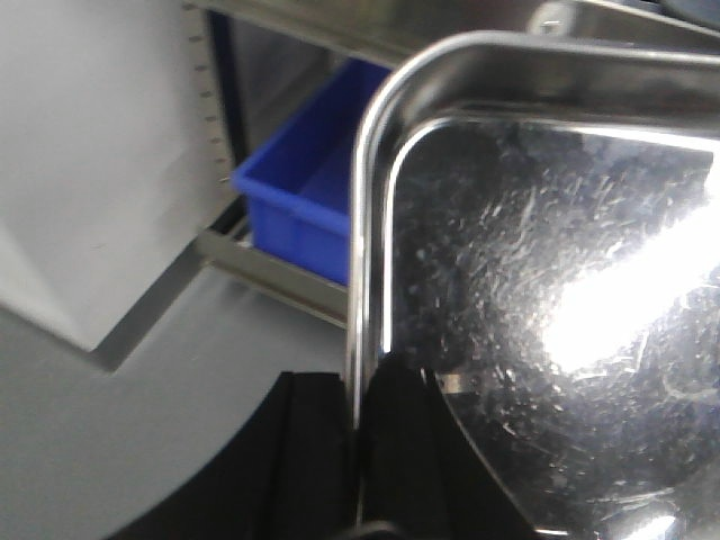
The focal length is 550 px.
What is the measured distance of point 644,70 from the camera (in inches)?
6.13

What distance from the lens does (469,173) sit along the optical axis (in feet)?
0.549

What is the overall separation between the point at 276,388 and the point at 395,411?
0.022m

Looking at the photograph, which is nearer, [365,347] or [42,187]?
[365,347]

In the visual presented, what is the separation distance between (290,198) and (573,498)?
0.685 meters

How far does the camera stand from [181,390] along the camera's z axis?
1.059m

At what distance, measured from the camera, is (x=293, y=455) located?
87 millimetres

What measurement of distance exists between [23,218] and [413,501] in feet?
2.702

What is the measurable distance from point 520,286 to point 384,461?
0.310 ft

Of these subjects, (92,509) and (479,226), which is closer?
(479,226)

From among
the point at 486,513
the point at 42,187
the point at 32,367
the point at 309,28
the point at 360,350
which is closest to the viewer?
the point at 486,513

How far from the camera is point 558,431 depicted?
0.158 m

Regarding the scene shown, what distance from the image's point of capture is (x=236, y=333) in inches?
44.38

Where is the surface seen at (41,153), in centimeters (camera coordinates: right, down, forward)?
(-40.1, -12.0, 73.6)

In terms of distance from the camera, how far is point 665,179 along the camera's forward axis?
17.5 cm

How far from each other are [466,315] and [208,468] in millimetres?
100

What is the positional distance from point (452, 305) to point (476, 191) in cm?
3.5

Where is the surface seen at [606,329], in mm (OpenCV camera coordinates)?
(76, 25, 163)

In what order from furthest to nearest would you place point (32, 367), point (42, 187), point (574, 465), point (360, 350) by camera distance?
point (32, 367)
point (42, 187)
point (574, 465)
point (360, 350)

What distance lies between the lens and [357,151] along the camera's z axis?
0.140 metres

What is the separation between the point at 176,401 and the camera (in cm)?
105.1

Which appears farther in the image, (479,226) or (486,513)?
(479,226)

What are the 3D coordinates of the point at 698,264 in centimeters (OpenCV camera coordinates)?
(10.7, 0.6, 17.1)
